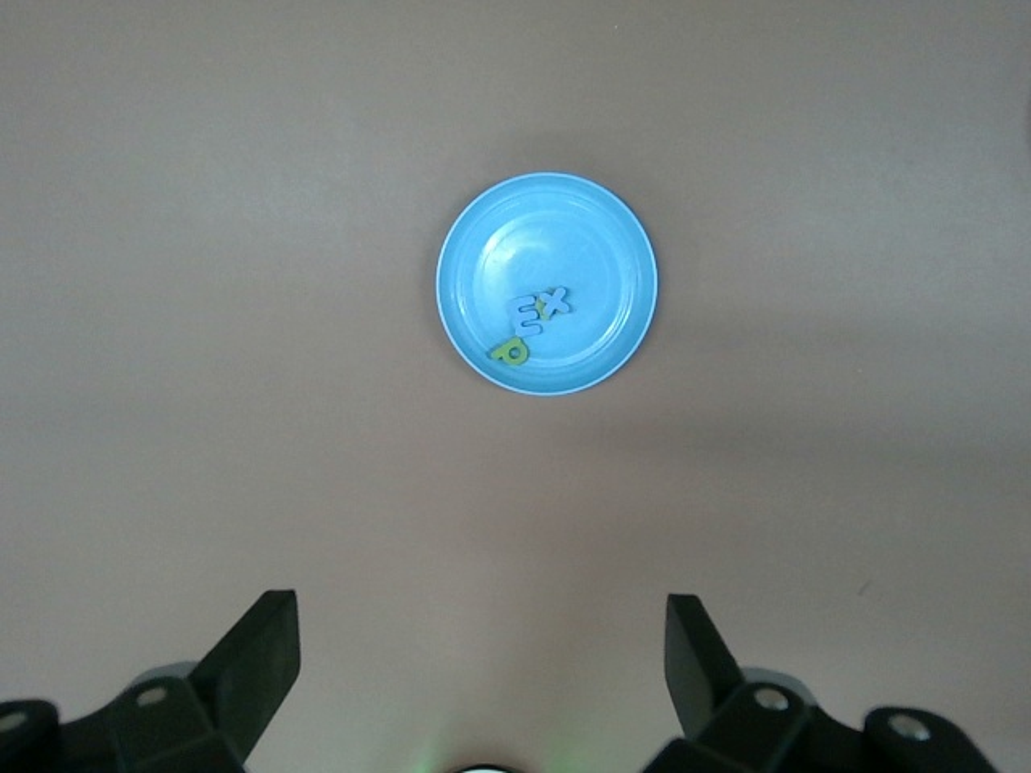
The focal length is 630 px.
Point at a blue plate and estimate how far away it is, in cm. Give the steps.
Pixel: (532, 242)
Edge pixels: (435, 284), (658, 284)
Size in the image = 658 - 435 = 223 px
Actual size ~ 20.2 cm
Distance = focal length * actual size / size in the image = 630 * 20.2 / 223 = 57.1 cm
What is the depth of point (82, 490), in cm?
64.3
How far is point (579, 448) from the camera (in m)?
0.623
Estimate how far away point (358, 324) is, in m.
0.601
